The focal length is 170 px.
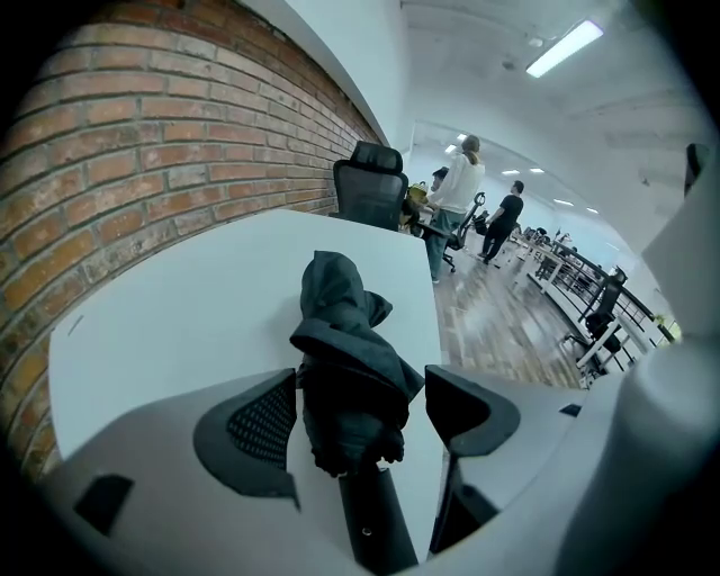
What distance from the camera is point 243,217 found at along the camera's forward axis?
48.6 cm

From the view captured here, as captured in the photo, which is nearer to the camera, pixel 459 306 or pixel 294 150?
pixel 294 150

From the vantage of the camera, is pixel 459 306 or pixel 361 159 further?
pixel 459 306

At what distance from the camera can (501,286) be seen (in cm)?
211.2

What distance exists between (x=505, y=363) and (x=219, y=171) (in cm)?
191.4

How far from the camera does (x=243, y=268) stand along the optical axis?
261 millimetres

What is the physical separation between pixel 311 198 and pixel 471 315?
1665 millimetres

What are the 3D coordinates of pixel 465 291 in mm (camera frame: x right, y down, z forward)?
(1219, 56, 1804)

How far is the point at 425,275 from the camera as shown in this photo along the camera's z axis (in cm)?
34.1

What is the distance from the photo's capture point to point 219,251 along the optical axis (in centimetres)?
29.6

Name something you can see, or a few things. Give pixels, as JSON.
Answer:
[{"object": "black folded umbrella", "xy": [338, 338]}]

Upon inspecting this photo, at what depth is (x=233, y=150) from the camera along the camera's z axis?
34.5 centimetres

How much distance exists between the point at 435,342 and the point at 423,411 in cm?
8.9

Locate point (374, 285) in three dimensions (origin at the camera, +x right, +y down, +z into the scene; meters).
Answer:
(0.022, -0.003, 0.278)

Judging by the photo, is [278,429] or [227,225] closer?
[278,429]

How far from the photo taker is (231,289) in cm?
21.3

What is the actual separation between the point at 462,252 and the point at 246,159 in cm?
346.4

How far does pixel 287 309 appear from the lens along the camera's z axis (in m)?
0.202
